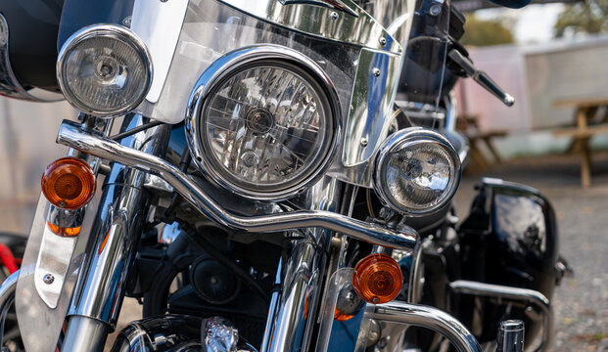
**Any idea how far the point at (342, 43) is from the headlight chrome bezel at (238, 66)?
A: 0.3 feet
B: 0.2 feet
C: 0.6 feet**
C

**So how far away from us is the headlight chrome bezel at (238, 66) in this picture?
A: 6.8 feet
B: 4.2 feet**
B

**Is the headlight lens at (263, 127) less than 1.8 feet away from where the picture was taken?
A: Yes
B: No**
B

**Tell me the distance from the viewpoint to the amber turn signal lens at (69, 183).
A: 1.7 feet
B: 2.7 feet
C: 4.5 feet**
C

